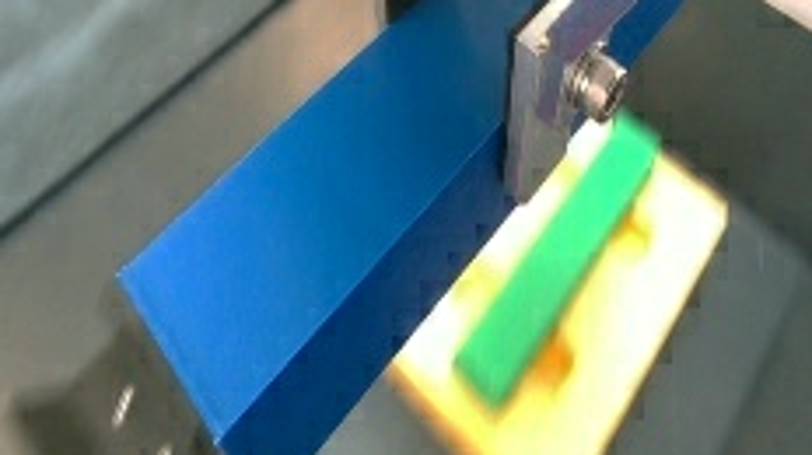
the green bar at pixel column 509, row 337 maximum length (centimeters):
20.1
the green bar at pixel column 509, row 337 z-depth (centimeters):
34.8
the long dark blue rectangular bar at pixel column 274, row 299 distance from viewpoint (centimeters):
10.3
